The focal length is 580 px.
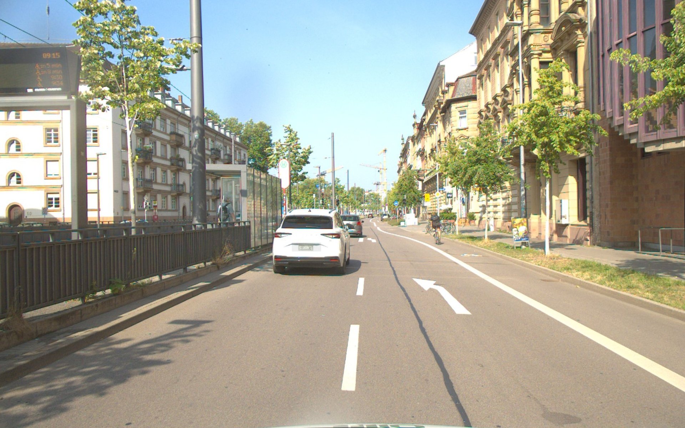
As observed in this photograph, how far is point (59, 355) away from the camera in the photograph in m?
5.91

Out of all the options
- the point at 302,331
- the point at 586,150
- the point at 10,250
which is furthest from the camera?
the point at 586,150

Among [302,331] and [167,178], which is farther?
[167,178]

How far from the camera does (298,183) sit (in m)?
31.5

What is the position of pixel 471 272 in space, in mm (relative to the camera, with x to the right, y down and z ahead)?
(3319, 1593, 15501)

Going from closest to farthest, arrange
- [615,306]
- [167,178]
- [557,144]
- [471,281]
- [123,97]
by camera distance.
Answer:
[615,306], [123,97], [471,281], [557,144], [167,178]

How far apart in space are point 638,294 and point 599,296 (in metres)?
0.73

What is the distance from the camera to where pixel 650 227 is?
18544 millimetres

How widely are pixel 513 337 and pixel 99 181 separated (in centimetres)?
5921

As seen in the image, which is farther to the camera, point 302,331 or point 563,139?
point 563,139

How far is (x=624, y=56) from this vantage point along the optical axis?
1003 cm

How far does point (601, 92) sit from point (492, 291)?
1043 centimetres

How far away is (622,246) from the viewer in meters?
21.2

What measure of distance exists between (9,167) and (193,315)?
195 ft

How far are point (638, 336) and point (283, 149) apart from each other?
25388 mm

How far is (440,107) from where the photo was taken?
236ft

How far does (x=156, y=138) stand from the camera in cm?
7127

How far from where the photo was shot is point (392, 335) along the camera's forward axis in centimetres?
726

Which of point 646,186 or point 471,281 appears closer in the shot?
point 471,281

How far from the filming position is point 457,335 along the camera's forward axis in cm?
742

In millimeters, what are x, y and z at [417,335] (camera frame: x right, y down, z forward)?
(882, 1503, 7276)

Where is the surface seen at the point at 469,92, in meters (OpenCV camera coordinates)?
(13.15, -12.22, 62.32)

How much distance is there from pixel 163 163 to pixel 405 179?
31731 millimetres
